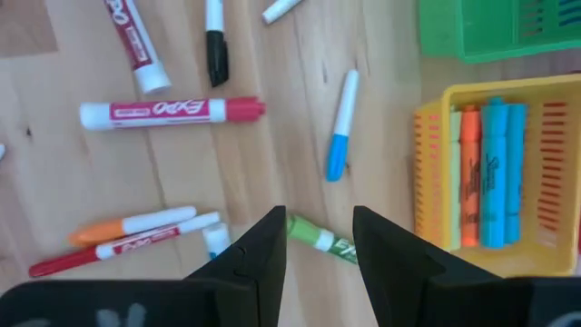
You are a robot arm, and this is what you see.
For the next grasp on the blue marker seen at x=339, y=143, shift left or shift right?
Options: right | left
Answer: right
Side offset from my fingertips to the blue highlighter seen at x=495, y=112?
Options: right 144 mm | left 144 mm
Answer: right 144 mm
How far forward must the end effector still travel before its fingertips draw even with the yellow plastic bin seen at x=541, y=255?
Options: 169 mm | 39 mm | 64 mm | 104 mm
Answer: 104 mm
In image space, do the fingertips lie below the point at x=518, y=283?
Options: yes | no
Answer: no
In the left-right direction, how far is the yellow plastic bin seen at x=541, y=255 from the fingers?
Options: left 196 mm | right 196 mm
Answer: right 196 mm
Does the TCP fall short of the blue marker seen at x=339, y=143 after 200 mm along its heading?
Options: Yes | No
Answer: No
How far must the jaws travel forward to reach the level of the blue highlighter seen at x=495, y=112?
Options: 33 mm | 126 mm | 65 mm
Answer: 126 mm
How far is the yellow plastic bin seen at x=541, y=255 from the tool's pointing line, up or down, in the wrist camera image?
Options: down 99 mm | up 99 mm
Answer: down 99 mm
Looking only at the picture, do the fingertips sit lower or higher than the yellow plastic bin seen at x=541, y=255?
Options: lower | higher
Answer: higher
